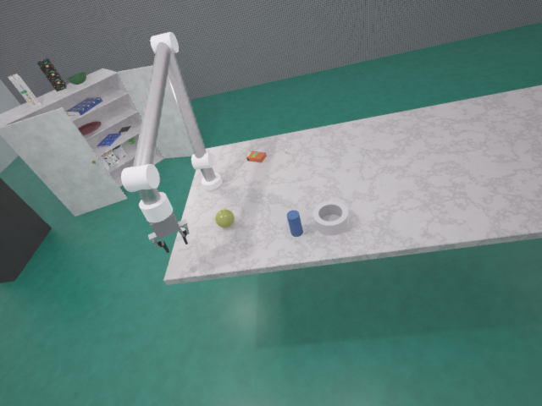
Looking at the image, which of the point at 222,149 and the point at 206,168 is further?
the point at 222,149

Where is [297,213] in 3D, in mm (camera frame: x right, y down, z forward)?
(83, 33, 969)

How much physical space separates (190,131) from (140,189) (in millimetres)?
443

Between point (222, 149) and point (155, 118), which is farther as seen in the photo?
point (222, 149)

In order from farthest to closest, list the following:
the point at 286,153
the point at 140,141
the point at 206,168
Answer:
the point at 286,153 > the point at 206,168 > the point at 140,141

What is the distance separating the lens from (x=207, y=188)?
4.217ft

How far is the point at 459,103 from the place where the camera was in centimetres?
136.9

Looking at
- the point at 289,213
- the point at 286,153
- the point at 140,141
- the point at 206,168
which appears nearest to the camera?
the point at 140,141

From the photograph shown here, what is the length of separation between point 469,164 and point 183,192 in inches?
73.76

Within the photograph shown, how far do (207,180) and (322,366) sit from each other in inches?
35.48

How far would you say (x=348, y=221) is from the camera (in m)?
1.00

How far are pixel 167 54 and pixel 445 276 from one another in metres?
1.48

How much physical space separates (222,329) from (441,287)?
1.04 meters

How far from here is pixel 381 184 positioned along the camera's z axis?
110.4cm

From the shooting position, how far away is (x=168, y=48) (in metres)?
1.01

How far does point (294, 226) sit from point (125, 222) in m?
1.70

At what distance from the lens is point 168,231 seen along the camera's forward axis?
87.3 cm

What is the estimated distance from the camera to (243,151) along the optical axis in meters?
1.46

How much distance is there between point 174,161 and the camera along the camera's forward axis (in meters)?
2.73

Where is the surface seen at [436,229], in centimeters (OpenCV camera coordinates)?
(49.0, 7.9, 91.8)

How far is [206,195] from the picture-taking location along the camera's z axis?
4.184 ft

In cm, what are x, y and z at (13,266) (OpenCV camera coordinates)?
(-170.0, 42.3, 205.3)
